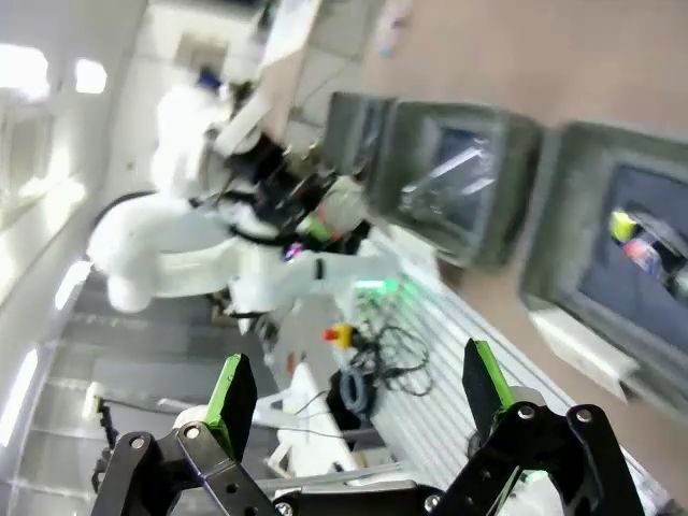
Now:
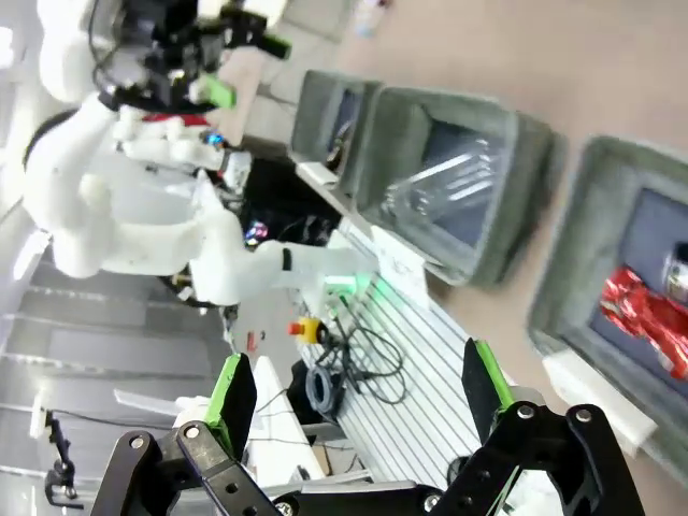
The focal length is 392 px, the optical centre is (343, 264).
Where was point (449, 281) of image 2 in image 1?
[456, 262]
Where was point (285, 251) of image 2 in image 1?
[318, 261]
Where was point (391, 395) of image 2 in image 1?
[419, 387]
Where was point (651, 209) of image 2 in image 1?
[627, 182]
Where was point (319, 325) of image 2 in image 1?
[353, 329]
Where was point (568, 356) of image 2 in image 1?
[559, 316]
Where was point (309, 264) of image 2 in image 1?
[340, 272]
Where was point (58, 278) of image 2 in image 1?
[100, 303]
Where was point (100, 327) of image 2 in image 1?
[142, 349]
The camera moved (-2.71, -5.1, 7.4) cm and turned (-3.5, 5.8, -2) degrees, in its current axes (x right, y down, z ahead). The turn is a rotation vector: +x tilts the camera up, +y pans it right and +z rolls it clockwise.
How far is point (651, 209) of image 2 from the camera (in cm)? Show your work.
Match in image 1: (627, 182)
Lens distortion: too large to triangulate
Estimated depth ≈ 31.8 cm
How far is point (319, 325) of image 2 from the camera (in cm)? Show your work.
Match in image 1: (353, 329)
Lens distortion: small
Corrected for the turn = (353, 329) rotated by (3.5, -5.8, 2) degrees = (311, 304)
Parallax in y = 304 - 325 = -21 px
Pixels from centre = 304 - 264 = 40 px
Depth = (focal length · move down - pixels from centre · move ahead) / parallax = (392 · (-5.1) - 40 · 7.4) / (-21) = (-1999.2 - 296) / (-21) = -2295.2 / (-21) = 109.3 cm
